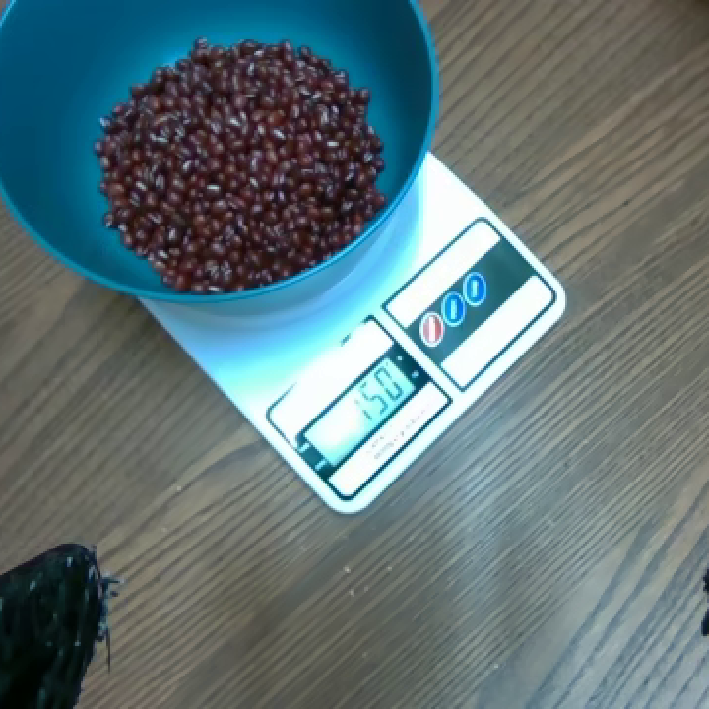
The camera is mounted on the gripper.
Q: Do we move right or left to line up with the white scale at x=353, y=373?
(1) left
(2) right
A: 1
Q: Where's the blue bowl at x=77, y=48 relative to the claw, left or right?
(1) left
(2) right
A: 1
Q: Compute the distance along the gripper's forward axis from the finger tips to the blue bowl.
(1) 110 millimetres
(2) 456 millimetres
(3) 224 millimetres
(4) 54 millimetres
A: 3
Q: In the gripper's camera frame: up or down to point at the blue bowl?
(1) down
(2) up
A: 2
